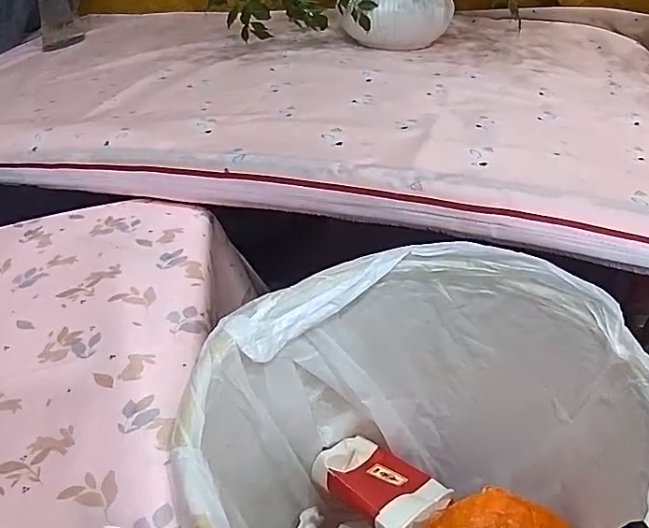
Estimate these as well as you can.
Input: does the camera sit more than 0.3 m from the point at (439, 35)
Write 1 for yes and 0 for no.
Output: 1
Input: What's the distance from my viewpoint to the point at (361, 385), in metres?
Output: 0.383 m
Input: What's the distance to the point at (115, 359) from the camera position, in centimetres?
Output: 32.7 cm
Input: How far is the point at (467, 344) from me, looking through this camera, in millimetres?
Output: 379 mm
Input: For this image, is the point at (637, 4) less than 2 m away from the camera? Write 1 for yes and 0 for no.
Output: 1
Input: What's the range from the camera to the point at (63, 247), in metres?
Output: 0.454 m
